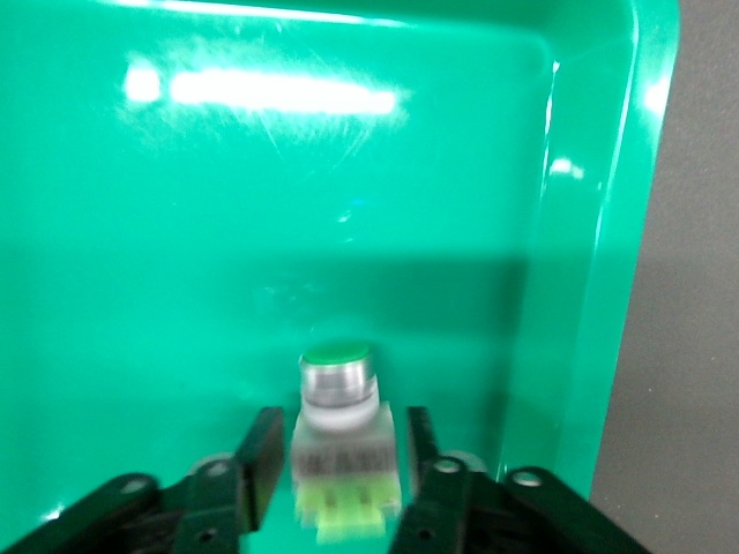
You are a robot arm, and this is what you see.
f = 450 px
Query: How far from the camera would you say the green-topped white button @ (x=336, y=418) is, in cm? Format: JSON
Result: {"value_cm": 16.1}
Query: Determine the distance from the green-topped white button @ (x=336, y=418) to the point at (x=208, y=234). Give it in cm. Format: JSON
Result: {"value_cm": 8.2}
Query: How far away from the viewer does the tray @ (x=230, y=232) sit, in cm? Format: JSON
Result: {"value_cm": 16.6}
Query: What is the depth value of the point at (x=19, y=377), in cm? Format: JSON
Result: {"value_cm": 17.6}
